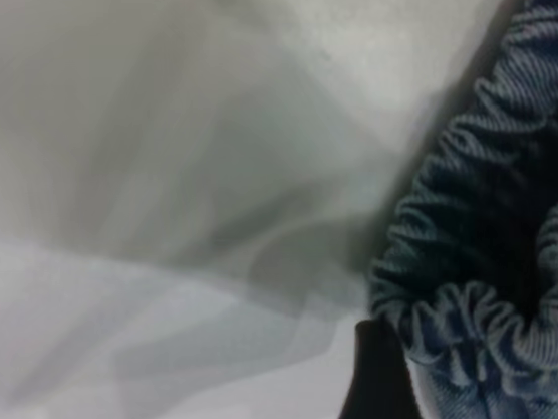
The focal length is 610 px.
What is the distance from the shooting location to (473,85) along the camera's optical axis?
12.9cm

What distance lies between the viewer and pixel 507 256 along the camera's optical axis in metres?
0.125

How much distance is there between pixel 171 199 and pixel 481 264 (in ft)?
0.209

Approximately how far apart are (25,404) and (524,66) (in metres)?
0.113

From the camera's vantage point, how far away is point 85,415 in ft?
0.418

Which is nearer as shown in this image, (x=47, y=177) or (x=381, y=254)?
(x=47, y=177)

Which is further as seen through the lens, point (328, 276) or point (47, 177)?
point (328, 276)

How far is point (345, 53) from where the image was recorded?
11.2 cm

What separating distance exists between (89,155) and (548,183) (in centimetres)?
8.5

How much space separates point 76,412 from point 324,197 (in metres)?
0.067

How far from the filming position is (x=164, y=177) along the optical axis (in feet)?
0.352

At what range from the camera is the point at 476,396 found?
0.134 metres

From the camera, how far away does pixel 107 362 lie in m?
0.123

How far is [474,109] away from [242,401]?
0.086m

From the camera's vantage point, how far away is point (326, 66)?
111 millimetres

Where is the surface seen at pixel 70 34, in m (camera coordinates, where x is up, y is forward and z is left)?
(0.025, 0.089, 0.030)

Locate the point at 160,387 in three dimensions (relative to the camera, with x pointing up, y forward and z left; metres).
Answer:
(-0.038, 0.133, 0.026)

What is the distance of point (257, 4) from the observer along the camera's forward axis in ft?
0.327

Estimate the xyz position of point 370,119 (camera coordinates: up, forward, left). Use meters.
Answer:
(0.018, 0.122, -0.018)

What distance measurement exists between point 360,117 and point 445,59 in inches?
0.81
